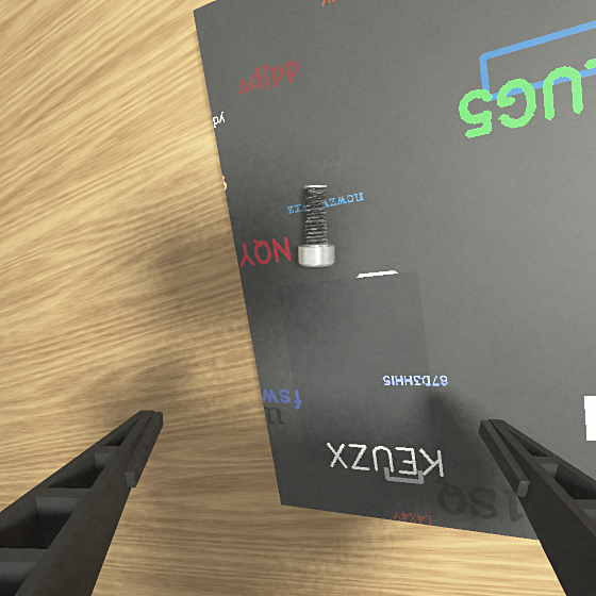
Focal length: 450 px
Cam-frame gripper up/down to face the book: up
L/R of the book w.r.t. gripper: right
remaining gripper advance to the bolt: 0.054 m
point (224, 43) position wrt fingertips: 0.031 m left; 0.096 m up; 0.087 m forward
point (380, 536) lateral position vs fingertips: 0.029 m right
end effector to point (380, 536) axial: 0.049 m
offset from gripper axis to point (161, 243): 0.069 m left; 0.018 m up
